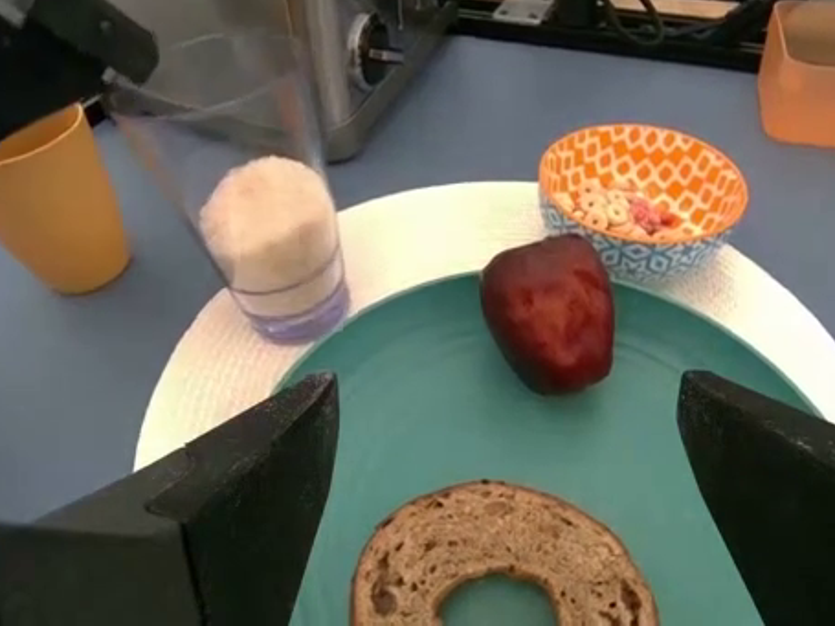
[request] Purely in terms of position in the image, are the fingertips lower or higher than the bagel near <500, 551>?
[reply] higher
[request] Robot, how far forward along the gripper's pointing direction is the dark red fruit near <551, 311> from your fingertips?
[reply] 6.0 inches
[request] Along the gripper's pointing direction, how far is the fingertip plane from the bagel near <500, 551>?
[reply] 3.4 inches
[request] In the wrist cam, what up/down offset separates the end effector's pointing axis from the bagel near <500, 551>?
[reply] down: 4.4 inches
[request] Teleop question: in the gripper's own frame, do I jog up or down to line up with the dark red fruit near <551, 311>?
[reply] down
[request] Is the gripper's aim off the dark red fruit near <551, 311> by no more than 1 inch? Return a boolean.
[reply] false
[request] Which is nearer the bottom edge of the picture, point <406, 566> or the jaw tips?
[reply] point <406, 566>
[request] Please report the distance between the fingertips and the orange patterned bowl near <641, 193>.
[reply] 13.3 inches
